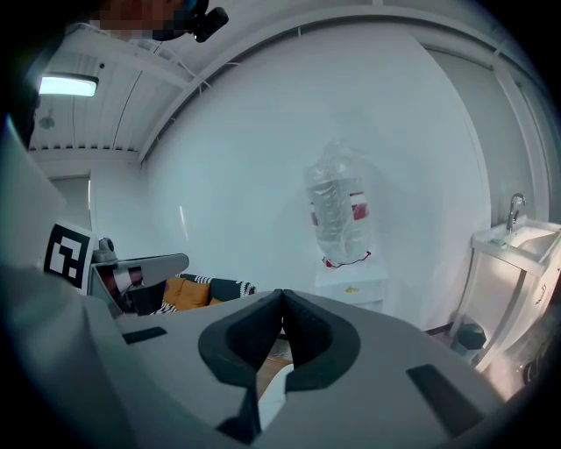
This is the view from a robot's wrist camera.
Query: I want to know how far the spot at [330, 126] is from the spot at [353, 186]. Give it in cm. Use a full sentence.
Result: distance from the spot at [330, 126] to the spot at [353, 186] is roughly 46.2 cm
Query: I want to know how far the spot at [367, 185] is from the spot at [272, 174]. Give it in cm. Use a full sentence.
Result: distance from the spot at [367, 185] to the spot at [272, 174] is roughly 56.4 cm
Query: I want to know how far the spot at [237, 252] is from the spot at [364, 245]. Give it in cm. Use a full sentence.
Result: distance from the spot at [237, 252] to the spot at [364, 245] is roughly 89.3 cm
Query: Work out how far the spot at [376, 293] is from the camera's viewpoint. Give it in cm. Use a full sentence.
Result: From where the picture was taken, the spot at [376, 293] is about 41.6 cm away.
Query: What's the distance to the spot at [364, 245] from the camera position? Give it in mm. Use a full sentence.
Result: The spot at [364, 245] sits 480 mm from the camera.
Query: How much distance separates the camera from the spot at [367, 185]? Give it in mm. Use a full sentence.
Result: The depth of the spot at [367, 185] is 610 mm.
